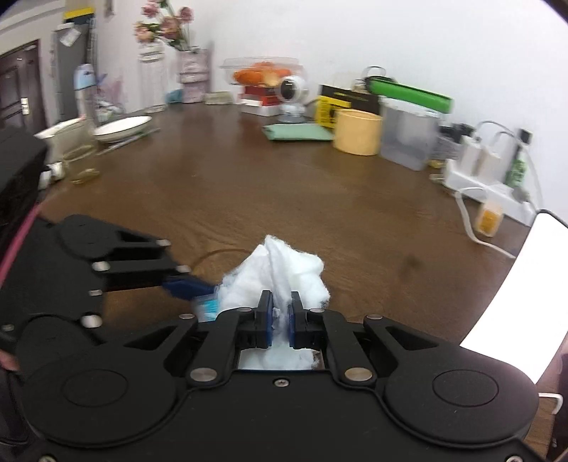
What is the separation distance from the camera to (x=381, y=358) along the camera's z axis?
0.230 feet

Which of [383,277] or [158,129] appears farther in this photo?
[158,129]

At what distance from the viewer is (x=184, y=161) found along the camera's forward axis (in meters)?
0.422

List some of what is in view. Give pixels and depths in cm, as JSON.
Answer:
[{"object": "white cotton wad", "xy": [284, 273], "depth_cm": 15.2}]

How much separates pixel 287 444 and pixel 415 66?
0.677 metres

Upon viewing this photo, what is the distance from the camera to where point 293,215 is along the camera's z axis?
301 millimetres

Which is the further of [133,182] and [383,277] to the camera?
[133,182]

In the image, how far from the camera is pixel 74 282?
10.3cm

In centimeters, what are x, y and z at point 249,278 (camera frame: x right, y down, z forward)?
(-2.0, 2.3, 15.7)

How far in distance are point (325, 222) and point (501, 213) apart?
0.802ft

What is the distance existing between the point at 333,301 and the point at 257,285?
0.260 feet

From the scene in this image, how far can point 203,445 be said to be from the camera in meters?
0.035

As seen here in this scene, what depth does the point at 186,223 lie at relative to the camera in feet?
0.924

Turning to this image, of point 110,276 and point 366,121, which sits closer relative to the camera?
point 110,276

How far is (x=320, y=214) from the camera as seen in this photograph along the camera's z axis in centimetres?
30.5

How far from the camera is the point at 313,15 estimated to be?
53.8 centimetres

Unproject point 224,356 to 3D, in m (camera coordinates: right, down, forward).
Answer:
(-0.015, 0.031, 0.063)

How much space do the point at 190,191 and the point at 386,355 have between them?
330mm
